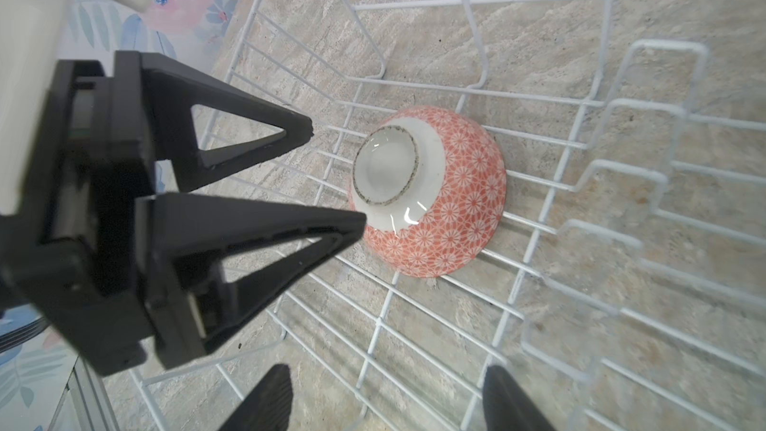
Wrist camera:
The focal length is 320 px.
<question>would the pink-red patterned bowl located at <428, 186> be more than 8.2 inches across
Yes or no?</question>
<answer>no</answer>
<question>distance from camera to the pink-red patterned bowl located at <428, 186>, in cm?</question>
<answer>around 18.3 centimeters</answer>
